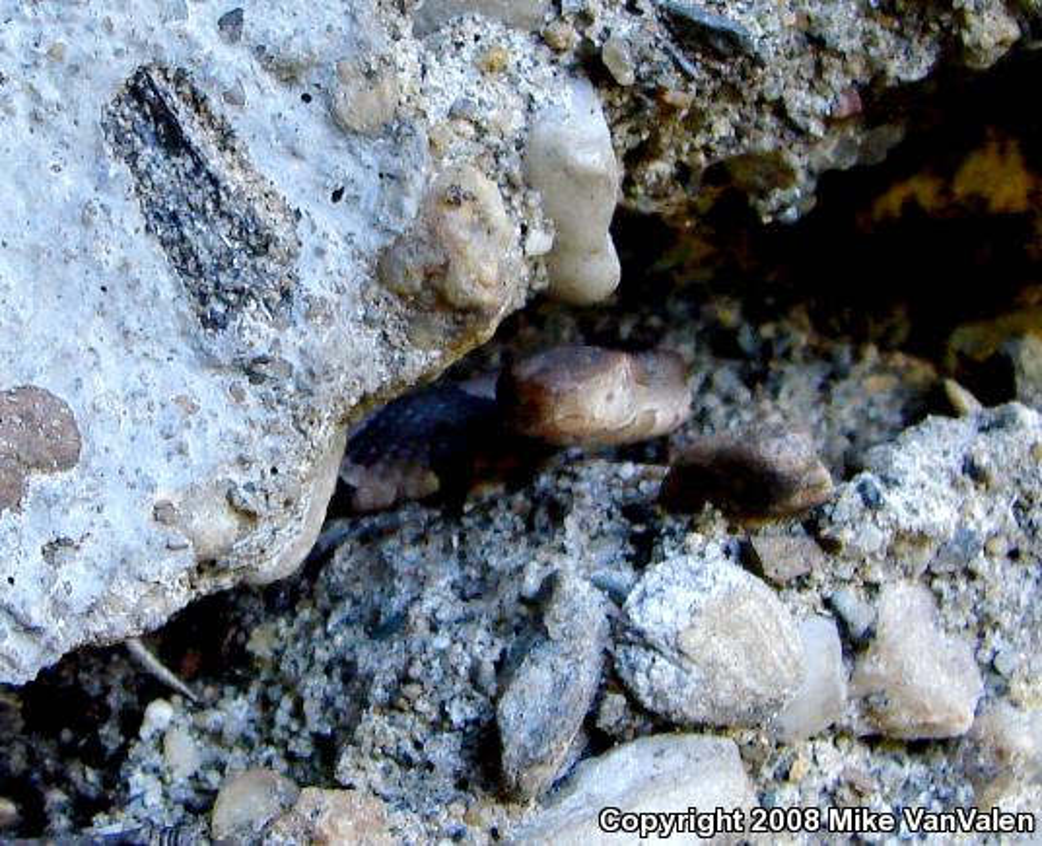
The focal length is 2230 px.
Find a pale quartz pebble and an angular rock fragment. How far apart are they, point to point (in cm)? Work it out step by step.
Pale quartz pebble: pixel (576, 195), depth: about 34.3 cm
Angular rock fragment: pixel (205, 199), depth: about 32.4 cm
Gap across the image: about 5.5 cm
Depth gap = 34.3 - 32.4 = 1.9 cm
Total distance = sqrt(gap across the image^2 + depth gap^2) = sqrt(5.5^2 + 1.9^2) = 5.8 cm
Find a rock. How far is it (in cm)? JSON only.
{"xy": [553, 689], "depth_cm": 35.2}
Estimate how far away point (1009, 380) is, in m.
0.42
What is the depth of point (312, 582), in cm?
38.8
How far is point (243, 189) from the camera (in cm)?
32.5
